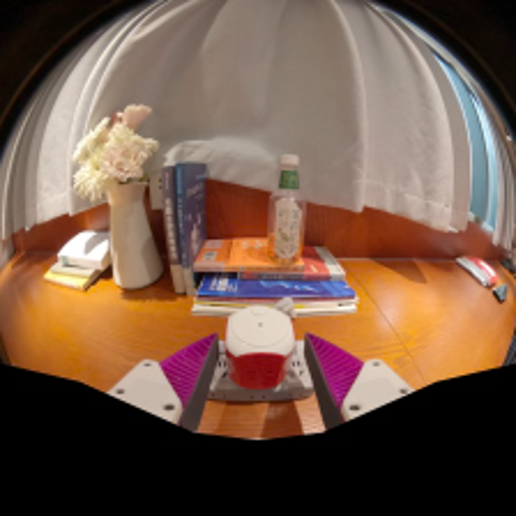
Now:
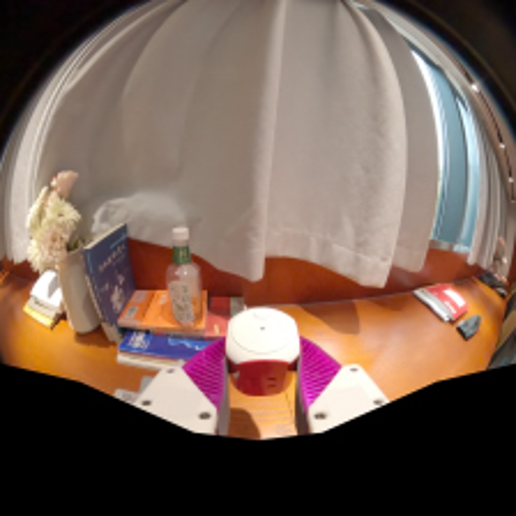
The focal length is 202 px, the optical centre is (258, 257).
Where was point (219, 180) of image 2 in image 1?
[317, 123]
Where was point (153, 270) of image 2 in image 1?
[232, 216]
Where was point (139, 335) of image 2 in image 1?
[222, 279]
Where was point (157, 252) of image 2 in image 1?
[240, 195]
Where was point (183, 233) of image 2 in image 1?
[292, 158]
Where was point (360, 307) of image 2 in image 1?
[420, 264]
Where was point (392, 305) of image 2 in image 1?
[443, 266]
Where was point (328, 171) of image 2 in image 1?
[394, 133]
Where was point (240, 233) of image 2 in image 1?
[346, 165]
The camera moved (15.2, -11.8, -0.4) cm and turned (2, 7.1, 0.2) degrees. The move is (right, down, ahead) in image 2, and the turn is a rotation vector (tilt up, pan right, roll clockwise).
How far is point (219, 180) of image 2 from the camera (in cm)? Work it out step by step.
Match in image 1: (317, 123)
Lens distortion: too large to triangulate
Estimated depth ≈ 36.3 cm
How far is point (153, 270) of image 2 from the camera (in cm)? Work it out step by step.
Match in image 1: (232, 216)
Lens distortion: too large to triangulate
Estimated depth ≈ 47.6 cm
